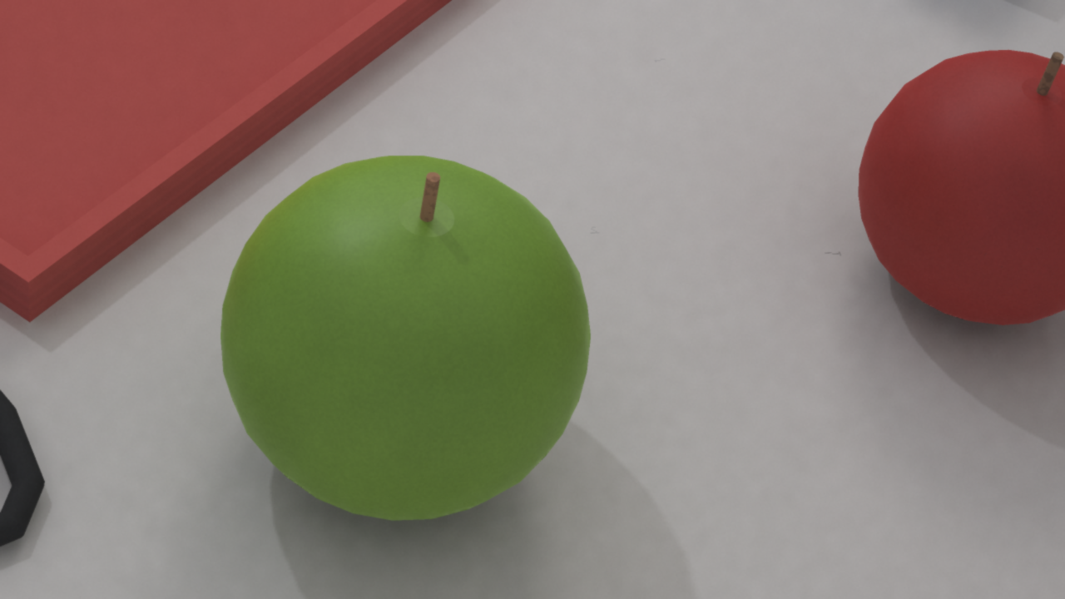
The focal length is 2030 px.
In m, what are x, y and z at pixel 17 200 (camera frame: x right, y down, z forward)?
(-0.112, -0.022, 0.442)

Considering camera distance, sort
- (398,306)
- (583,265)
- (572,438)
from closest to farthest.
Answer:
(398,306) → (572,438) → (583,265)

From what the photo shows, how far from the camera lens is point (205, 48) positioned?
1.590ft

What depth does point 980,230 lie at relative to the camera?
1.406 feet

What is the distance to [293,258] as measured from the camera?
367 millimetres

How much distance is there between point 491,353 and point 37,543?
0.097 m

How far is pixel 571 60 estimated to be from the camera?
20.00 inches

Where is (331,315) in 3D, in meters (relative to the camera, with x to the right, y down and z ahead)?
(-0.036, 0.003, 0.360)

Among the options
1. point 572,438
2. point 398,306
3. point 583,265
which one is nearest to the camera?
point 398,306

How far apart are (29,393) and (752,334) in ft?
0.517

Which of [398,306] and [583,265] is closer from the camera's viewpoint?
[398,306]

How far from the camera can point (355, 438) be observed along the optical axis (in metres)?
0.363

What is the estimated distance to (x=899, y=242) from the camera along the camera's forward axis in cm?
44.2

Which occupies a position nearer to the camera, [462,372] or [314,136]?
[462,372]

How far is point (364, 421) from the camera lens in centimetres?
36.0

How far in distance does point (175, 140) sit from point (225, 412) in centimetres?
7.8

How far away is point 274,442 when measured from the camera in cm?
37.4

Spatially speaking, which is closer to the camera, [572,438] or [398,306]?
[398,306]

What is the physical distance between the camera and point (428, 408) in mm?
360

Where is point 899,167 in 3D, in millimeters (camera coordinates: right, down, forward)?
(79, -29, 439)

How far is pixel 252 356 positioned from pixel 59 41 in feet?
0.472

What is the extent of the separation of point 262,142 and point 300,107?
0.046ft
